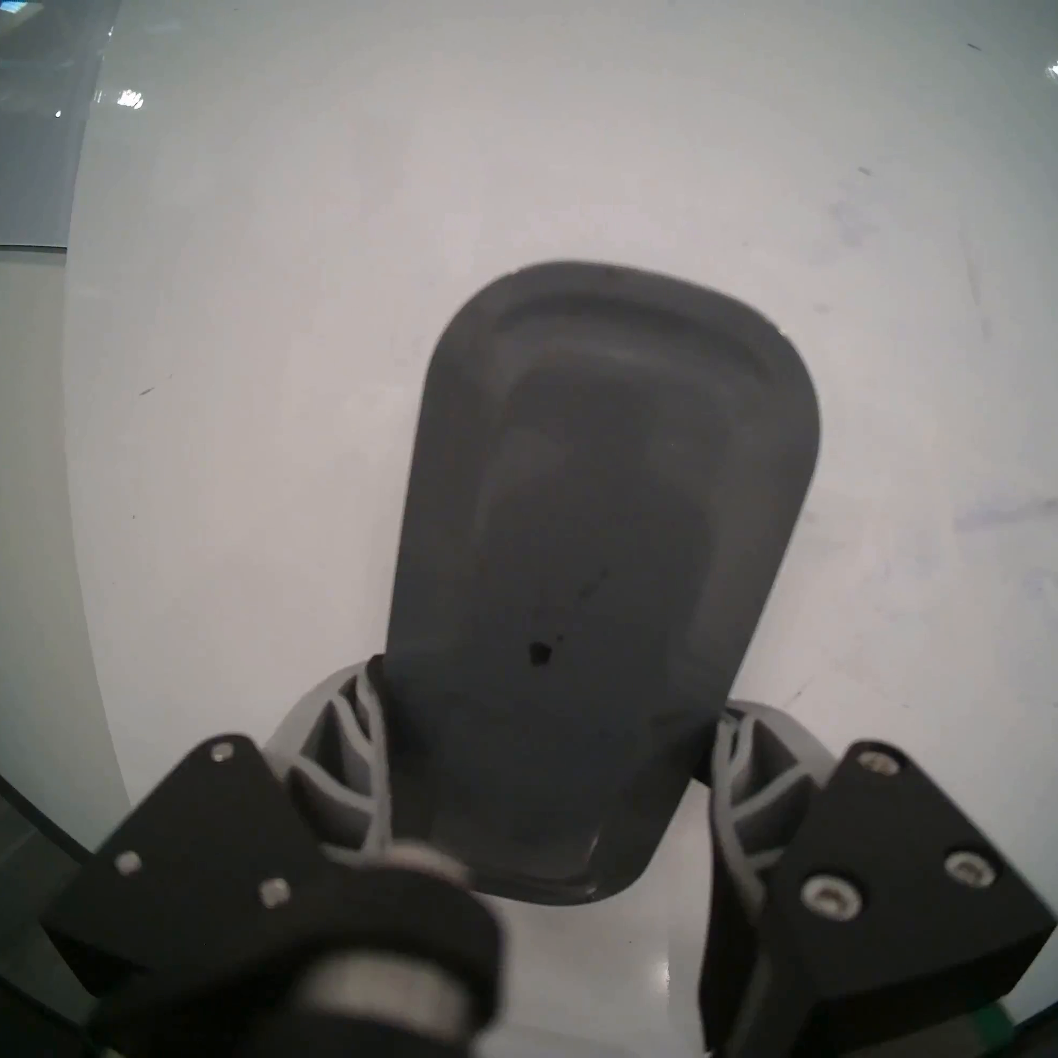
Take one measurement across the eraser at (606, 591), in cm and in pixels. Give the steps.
Physical size ≈ 6.5 cm
Edge pixels: (399, 544), (757, 626)
Size in the image = sqrt((757 - 399)^2 + (626 - 544)^2) = 367 px
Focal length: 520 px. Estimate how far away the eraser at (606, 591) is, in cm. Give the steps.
Depth = focal length * physical size / size in the image = 520 * 6.5 / 367 = 9.2 cm
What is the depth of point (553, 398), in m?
0.078
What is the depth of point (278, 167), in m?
0.091
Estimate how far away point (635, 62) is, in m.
0.075
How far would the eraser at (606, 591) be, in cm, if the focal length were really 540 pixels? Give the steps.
Depth = focal length * physical size / size in the image = 540 * 6.5 / 367 = 9.6 cm
